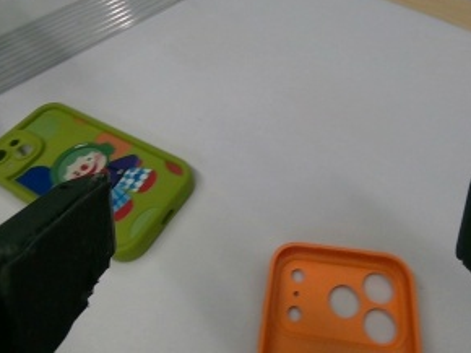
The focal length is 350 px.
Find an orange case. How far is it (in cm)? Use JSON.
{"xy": [306, 327], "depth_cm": 18.2}
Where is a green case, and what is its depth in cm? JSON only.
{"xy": [62, 145], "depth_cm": 25.7}
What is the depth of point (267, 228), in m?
0.22
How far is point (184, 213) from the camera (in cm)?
22.9
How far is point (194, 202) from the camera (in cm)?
23.3
